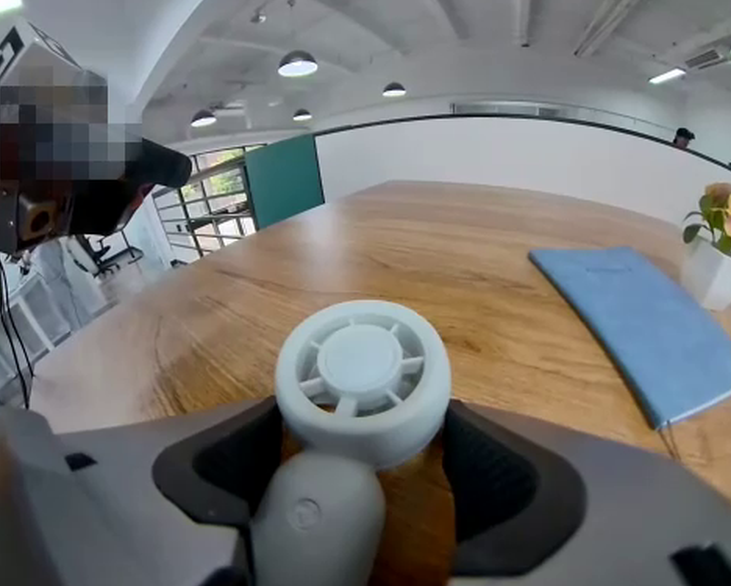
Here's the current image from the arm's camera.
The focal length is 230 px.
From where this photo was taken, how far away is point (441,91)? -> roughly 4648 mm
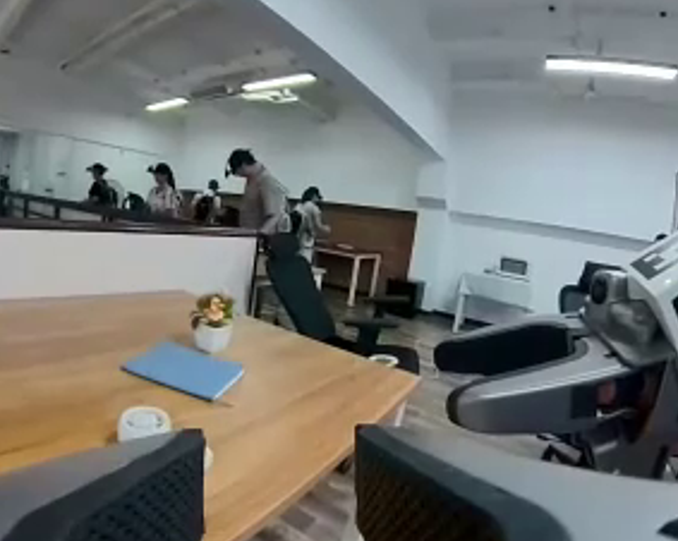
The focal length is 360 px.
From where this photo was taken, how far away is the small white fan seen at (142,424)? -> roughly 428 mm
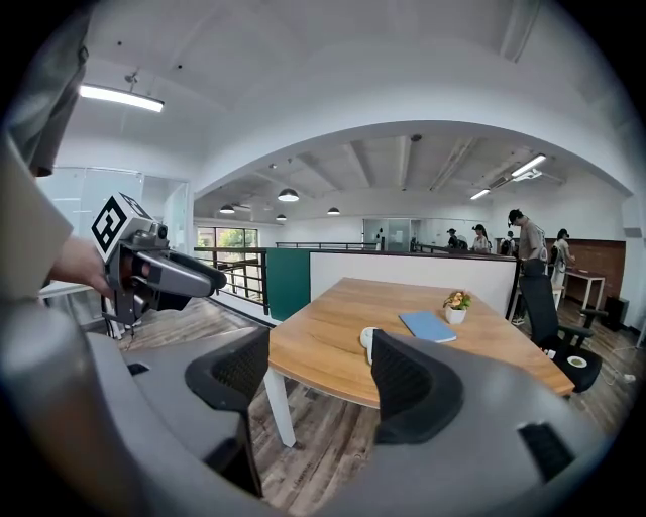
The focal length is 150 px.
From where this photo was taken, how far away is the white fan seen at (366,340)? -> roughly 419 mm
